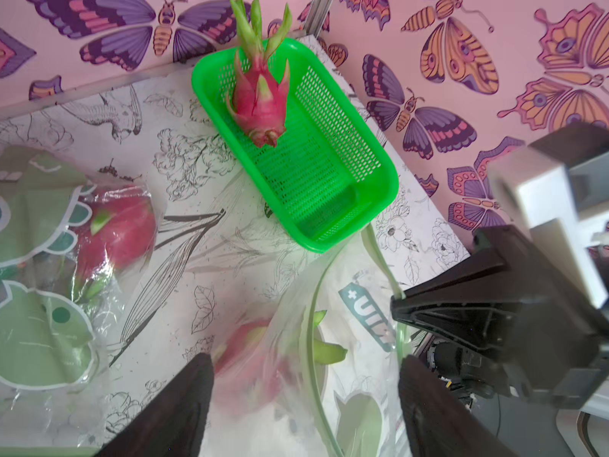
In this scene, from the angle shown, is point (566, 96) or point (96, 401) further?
point (566, 96)

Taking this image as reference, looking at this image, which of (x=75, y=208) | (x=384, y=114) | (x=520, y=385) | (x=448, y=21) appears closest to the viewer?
(x=520, y=385)

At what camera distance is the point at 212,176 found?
47.3 cm

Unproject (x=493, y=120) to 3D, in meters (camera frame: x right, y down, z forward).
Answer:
(0.383, -0.206, 0.508)

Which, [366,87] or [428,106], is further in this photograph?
[366,87]

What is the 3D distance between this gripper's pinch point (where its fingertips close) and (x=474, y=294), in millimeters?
132

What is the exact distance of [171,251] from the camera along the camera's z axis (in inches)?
16.26

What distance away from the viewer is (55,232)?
280 millimetres

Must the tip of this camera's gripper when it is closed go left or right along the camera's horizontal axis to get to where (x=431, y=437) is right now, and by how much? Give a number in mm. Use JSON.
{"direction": "right", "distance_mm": 36}

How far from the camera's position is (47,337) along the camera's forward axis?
27.6 centimetres

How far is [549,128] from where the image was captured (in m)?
0.452

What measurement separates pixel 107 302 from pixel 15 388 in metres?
0.105

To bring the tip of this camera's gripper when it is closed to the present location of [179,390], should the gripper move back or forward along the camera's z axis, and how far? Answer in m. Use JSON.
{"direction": "back", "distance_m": 0.020}

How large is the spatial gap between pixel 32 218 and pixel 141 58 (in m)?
0.360

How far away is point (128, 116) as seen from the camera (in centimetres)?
44.8

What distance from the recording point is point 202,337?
39.5 centimetres

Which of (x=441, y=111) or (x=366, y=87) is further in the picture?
(x=366, y=87)

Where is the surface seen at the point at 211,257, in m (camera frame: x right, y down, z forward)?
(-0.156, 0.044, 0.432)

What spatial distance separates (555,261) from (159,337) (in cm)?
44.4

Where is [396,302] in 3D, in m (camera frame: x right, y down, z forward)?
(0.068, 0.052, 0.192)

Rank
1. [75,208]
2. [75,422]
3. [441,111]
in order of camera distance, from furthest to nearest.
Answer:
[441,111] → [75,422] → [75,208]

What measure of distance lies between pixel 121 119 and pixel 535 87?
0.725 m

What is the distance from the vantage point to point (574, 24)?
0.376 m

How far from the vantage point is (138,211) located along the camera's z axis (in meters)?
0.338

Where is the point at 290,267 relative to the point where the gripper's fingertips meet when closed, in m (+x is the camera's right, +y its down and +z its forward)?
(-0.028, 0.018, 0.381)

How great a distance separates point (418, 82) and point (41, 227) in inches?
27.35

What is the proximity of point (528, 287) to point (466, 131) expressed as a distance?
1.683 feet
